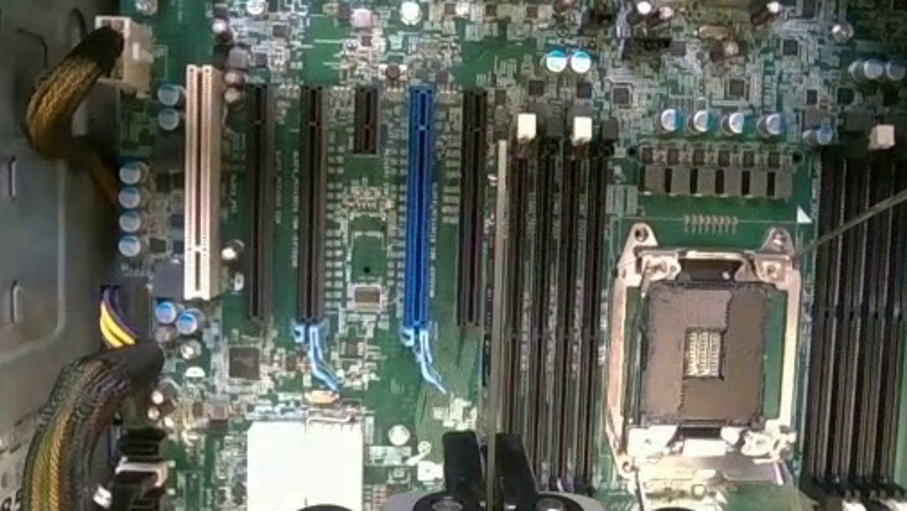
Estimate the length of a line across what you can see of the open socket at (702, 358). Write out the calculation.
True span: about 8.3 cm
Endpoints: (700, 456), (706, 248)
Apparent span = sqrt((706 - 700)^2 + (456 - 248)^2) = 208 px
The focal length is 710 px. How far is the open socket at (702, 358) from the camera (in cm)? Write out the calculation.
Distance from the camera = focal length * true span / apparent span = 710 * 8.3 / 208 = 28.3 cm
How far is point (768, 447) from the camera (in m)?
0.283
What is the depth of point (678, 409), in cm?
28.1
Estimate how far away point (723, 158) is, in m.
0.277
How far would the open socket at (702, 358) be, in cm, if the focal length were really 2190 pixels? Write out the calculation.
Distance from the camera = focal length * true span / apparent span = 2190 * 8.3 / 208 = 87.4 cm
